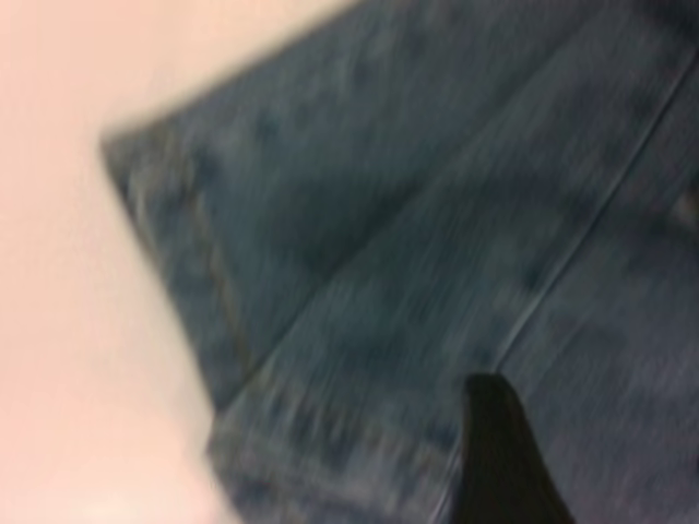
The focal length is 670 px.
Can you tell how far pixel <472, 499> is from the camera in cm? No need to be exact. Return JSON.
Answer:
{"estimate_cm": 8}
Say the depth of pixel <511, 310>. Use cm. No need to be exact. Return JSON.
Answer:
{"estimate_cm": 20}
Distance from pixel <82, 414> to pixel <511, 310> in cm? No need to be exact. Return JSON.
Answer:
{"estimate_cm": 13}
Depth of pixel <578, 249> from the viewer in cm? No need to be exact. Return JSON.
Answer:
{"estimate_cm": 20}
